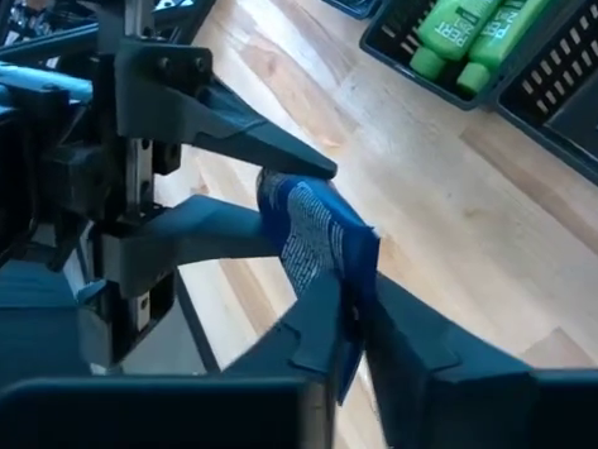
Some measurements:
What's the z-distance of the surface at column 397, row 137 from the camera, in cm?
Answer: Around 33.1 cm
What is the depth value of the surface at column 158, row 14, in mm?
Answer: Around 543 mm
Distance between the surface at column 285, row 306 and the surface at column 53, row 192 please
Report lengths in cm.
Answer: Around 25.8 cm
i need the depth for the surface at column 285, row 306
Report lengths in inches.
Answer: Around 15.1 in
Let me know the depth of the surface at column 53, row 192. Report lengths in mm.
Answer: Around 153 mm
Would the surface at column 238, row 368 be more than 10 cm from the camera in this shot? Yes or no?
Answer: No
